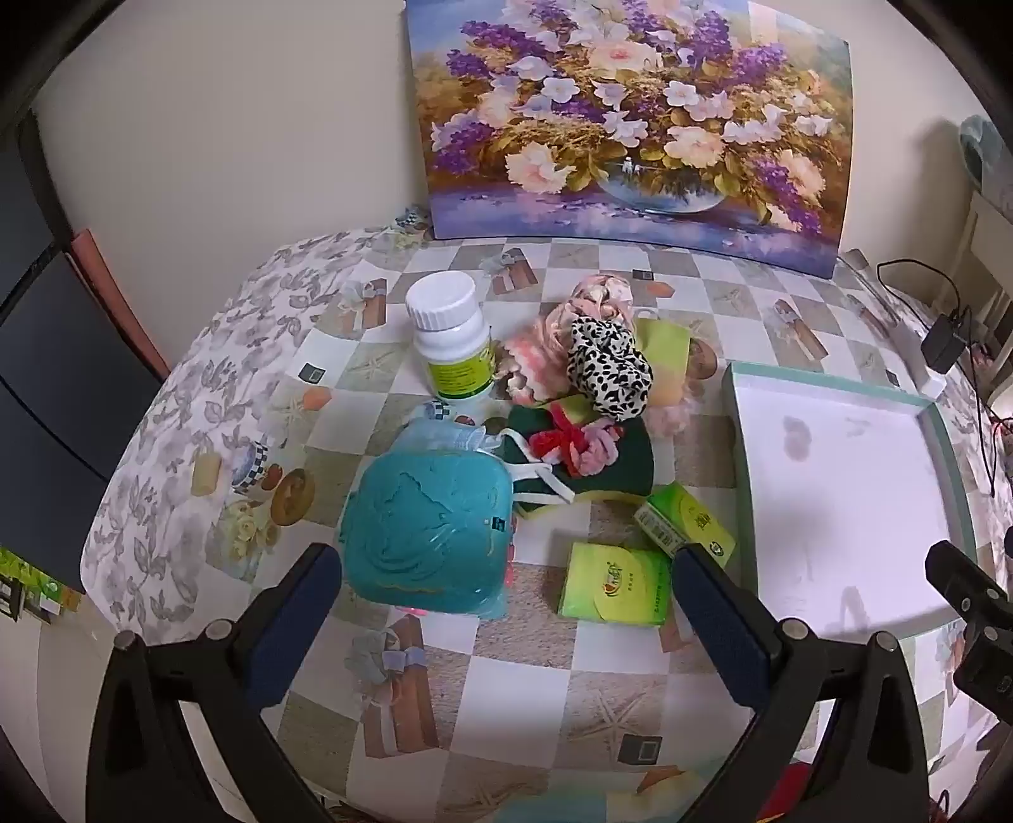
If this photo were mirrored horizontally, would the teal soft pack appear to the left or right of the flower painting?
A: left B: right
B
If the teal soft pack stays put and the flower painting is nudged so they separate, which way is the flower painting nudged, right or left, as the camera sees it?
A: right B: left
A
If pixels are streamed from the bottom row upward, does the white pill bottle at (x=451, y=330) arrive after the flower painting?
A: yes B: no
B
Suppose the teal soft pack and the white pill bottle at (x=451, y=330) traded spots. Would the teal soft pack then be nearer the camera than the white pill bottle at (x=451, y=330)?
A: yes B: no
B
